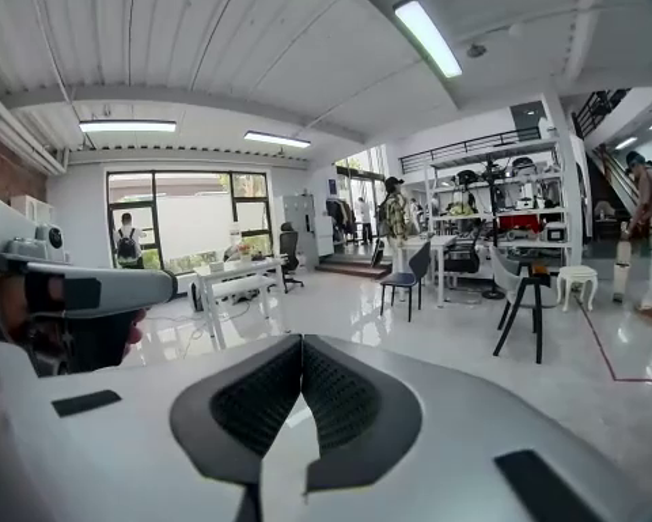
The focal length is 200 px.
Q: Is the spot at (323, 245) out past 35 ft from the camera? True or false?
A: False
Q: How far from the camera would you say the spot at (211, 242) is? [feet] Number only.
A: 13.3
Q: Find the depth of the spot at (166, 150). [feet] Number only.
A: 9.4
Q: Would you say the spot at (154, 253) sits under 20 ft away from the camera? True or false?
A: True
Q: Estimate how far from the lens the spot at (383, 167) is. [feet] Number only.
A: 17.9
